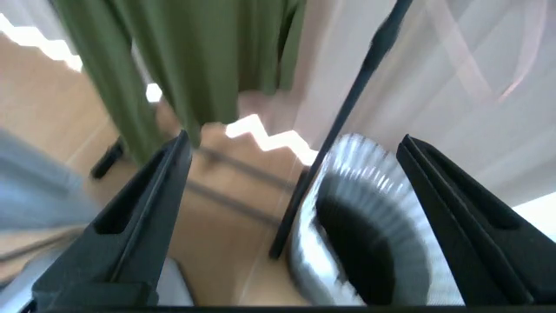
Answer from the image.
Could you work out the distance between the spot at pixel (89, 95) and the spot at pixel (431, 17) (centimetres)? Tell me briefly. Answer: approx 126.7cm
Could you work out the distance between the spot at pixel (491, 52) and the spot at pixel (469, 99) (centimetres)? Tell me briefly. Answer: approx 16.8cm
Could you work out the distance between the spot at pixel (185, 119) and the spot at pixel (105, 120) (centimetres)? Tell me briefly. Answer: approx 65.6cm
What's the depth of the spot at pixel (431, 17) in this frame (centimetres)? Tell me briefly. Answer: 68.0cm, roughly.
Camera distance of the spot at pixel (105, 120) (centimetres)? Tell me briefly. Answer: That's 113.4cm.
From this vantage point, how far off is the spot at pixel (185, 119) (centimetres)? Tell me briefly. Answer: I'd say 68.4cm.
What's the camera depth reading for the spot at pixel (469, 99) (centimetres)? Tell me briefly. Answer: It's roughly 85.0cm from the lens.
